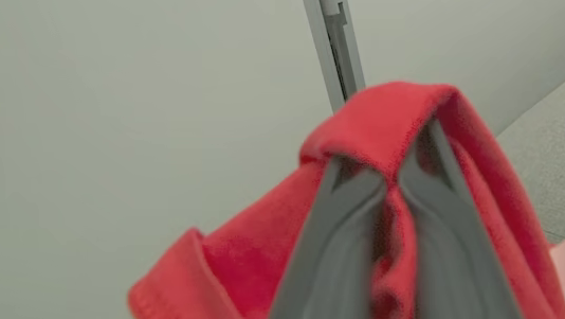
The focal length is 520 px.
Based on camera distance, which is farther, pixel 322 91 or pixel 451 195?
pixel 322 91

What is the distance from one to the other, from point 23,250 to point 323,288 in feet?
1.950

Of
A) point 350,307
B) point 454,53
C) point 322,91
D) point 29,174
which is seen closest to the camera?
point 350,307

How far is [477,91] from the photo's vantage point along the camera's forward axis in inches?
37.90

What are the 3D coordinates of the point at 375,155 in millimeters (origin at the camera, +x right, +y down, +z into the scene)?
(15, -1, 81)

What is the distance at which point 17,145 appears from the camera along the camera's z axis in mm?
569

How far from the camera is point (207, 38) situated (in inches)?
25.40

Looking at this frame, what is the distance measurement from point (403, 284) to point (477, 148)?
4.3 cm

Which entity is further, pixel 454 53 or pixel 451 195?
pixel 454 53

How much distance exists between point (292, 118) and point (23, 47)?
32.8 centimetres

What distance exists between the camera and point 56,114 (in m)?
0.580

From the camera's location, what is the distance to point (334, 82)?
2.531 feet

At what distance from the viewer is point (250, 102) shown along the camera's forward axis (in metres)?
0.698

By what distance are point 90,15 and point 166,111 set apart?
0.439ft

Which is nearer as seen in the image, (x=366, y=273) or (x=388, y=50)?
(x=366, y=273)

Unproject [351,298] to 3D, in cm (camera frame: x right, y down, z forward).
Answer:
(0.9, 1.7, 6.7)

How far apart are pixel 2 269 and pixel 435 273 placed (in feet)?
1.988

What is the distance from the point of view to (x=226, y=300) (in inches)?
4.06

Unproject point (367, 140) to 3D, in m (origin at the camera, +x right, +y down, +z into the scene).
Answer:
(0.014, -0.003, 0.086)

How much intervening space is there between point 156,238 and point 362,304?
0.628m

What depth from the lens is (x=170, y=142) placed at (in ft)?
2.148

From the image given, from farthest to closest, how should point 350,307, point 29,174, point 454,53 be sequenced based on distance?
point 454,53
point 29,174
point 350,307

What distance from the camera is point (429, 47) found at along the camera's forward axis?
86.0cm
